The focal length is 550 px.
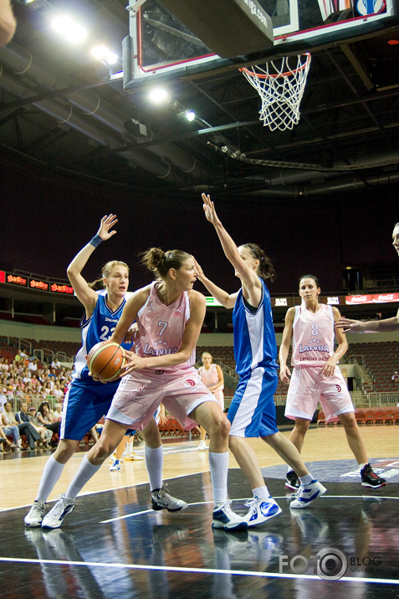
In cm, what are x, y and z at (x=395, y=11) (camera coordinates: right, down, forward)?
(189, -278, 534)

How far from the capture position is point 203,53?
5902 mm

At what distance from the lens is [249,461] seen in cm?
404

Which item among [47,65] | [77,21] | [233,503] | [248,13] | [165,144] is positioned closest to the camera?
[248,13]

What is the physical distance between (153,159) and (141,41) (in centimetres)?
1799

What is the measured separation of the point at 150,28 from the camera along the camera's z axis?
20.6 feet

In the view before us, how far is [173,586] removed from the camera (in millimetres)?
2670

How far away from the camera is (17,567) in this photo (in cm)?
312

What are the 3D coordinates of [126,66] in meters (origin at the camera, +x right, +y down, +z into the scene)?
(-0.85, -2.72, 6.46)

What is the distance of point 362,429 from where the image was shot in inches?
768

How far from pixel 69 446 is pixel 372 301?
27175 millimetres

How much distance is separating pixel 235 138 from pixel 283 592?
23.0 m

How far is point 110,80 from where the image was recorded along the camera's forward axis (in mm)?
15125

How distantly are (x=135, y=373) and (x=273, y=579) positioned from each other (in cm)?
189

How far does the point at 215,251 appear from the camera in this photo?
100 feet

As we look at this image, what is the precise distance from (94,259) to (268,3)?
22398mm

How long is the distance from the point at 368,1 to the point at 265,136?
1833cm

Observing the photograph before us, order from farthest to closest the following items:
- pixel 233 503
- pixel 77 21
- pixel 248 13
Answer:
1. pixel 77 21
2. pixel 233 503
3. pixel 248 13

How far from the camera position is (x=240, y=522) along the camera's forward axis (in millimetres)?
3762

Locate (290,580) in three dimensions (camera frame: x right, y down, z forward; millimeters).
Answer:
(438, 1350, 2652)

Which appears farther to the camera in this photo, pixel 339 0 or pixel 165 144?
pixel 165 144

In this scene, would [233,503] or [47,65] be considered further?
[47,65]

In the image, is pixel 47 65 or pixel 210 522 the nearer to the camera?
pixel 210 522
